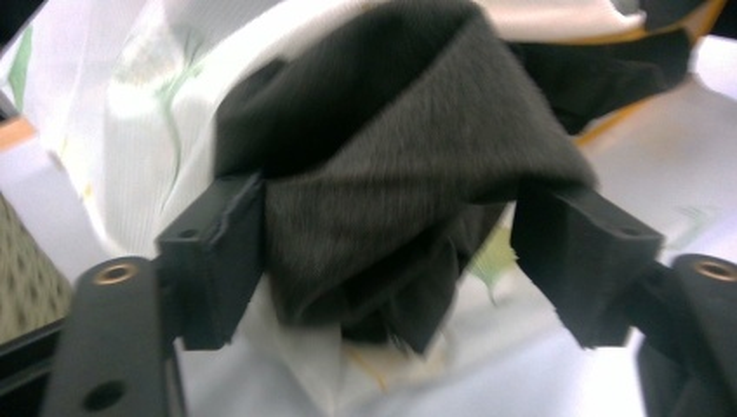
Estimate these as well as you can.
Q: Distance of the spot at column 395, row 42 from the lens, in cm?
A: Somewhere near 9.1 cm.
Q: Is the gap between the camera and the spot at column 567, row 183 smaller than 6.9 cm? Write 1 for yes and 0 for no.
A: 0
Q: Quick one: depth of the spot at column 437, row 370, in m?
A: Roughly 0.172 m.
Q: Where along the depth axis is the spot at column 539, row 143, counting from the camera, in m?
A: About 0.089 m from the camera.
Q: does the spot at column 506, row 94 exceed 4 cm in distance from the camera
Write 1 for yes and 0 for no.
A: 1
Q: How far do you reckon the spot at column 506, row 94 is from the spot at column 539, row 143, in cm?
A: It's about 1.4 cm.
